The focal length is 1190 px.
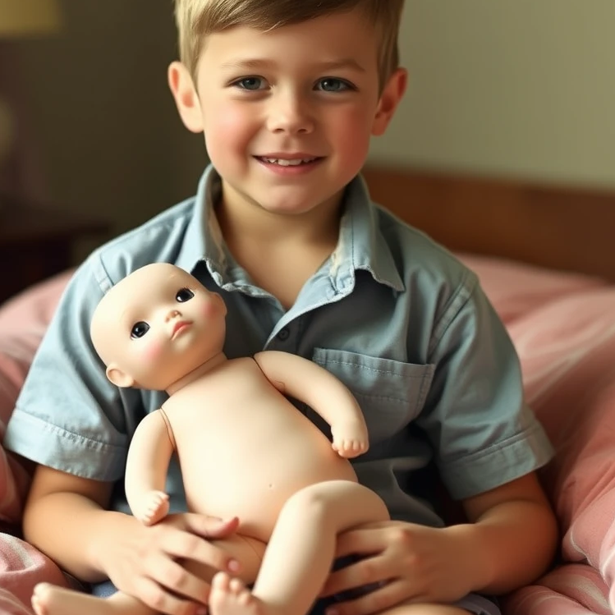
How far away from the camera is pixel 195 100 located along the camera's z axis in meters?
1.17

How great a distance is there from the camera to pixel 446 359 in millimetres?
1141

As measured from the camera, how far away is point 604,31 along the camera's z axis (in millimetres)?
1943

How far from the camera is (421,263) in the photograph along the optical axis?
1.15 m

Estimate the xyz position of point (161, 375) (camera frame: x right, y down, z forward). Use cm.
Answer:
(-12, 6, 101)

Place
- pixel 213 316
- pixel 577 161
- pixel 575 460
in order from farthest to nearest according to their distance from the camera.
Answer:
pixel 577 161, pixel 575 460, pixel 213 316

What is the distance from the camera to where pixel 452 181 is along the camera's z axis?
2.11m

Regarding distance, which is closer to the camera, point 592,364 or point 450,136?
point 592,364

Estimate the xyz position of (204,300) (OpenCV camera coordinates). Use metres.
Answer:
(-0.09, -0.01, 1.01)

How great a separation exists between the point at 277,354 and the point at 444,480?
24cm

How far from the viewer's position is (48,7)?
2.03 metres

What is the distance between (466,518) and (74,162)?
1648 millimetres

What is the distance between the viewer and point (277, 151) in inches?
41.8

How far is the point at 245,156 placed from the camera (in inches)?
42.8

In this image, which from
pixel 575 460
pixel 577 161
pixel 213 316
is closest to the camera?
pixel 213 316

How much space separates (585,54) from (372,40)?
99cm

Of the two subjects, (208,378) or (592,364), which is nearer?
(208,378)

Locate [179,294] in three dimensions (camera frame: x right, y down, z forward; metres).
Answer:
(-0.11, -0.01, 1.02)

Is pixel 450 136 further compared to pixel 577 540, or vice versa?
pixel 450 136

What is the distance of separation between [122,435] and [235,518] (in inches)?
8.5

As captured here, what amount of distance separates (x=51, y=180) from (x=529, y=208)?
3.59ft

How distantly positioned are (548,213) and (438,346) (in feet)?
3.05

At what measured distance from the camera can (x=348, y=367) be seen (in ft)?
3.66
